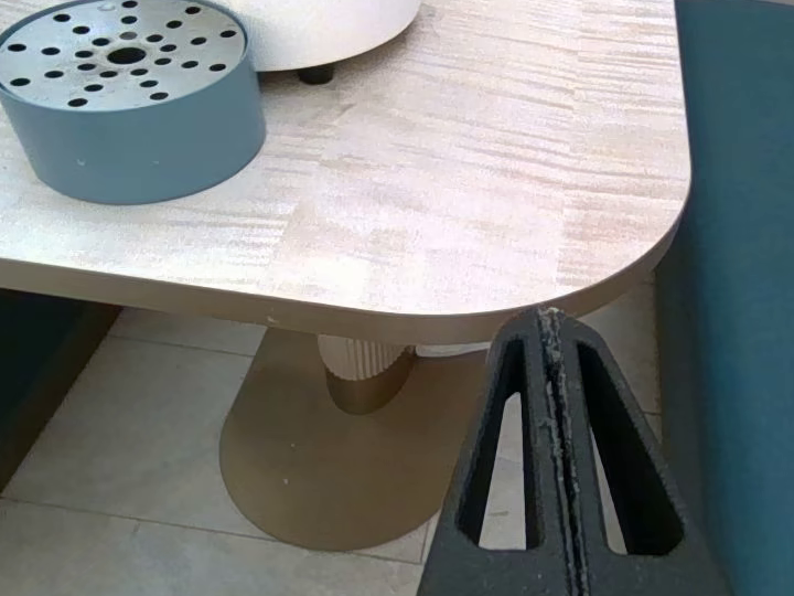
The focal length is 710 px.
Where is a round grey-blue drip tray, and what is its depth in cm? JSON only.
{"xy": [126, 93], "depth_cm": 34.1}
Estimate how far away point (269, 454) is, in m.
0.992
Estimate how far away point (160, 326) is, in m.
1.175
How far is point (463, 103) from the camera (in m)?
0.477
